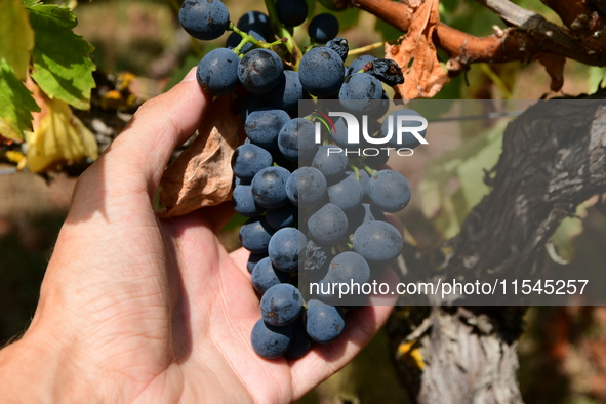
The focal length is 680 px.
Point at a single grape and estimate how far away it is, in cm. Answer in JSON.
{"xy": [377, 241], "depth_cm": 24.3}
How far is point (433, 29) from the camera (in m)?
0.264
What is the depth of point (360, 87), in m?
0.238
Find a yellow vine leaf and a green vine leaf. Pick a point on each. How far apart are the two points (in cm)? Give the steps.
Yellow vine leaf: pixel (57, 137), depth ≈ 30.1 cm
Green vine leaf: pixel (62, 55), depth ≈ 25.7 cm
Gap in the image plane ≈ 3.2 cm
Depth gap = 30.1 − 25.7 = 4.4 cm
Straight-line distance = √(gap in the image plane² + depth gap²) = √(3.2² + 4.4²) = 5.4 cm
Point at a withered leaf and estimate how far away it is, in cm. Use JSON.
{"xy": [203, 164], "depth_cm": 26.6}
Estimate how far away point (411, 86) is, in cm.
26.2
